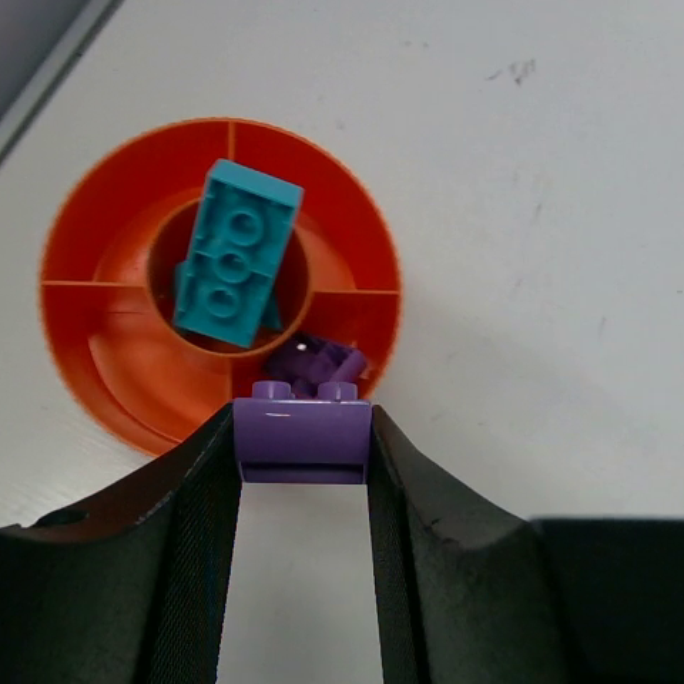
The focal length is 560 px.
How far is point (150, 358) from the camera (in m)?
0.27
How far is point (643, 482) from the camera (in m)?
0.35
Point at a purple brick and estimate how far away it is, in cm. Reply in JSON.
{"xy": [315, 359], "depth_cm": 25.7}
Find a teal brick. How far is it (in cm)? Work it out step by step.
Location: (238, 254)
Edge pixels: (207, 335), (260, 172)
Apparent size = √((260 − 207)² + (335 − 172)²) = 171 px
Real size ≈ 6.6 cm
Distance from the camera = focal length × real size ÷ apparent size = 560 × 6.6 ÷ 171 = 21.6 cm
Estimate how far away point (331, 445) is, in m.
0.13
